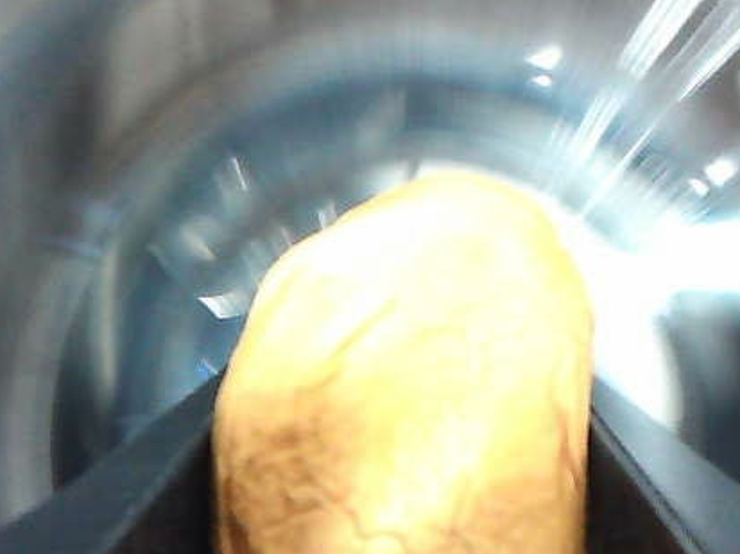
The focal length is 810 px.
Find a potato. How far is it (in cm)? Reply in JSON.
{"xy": [402, 424], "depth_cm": 8.7}
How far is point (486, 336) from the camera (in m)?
0.092
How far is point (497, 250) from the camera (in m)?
0.098
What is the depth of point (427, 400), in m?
0.088
